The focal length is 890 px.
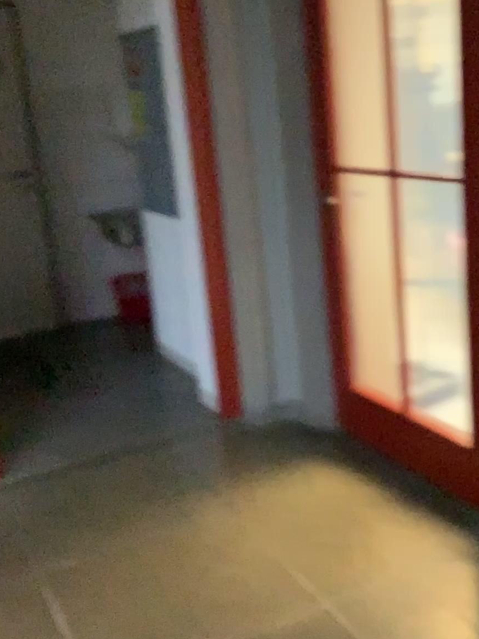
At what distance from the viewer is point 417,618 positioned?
241 centimetres

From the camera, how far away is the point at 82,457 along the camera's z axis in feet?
12.3

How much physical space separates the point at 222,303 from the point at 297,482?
89 cm

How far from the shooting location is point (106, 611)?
2.62 meters

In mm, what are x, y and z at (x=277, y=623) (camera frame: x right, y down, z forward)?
(103, 831, 2471)

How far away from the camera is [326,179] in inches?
137

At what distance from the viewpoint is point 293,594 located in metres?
2.60

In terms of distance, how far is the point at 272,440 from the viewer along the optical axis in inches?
148

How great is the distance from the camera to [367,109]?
3.49 m

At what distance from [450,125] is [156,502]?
211 centimetres

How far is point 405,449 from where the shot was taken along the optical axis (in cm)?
331

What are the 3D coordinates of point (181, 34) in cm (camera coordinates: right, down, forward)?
(-24, -116, 362)

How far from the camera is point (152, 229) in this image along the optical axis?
15.7ft

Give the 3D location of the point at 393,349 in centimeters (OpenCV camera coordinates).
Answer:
(65, 13, 379)

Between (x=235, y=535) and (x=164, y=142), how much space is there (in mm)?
2080
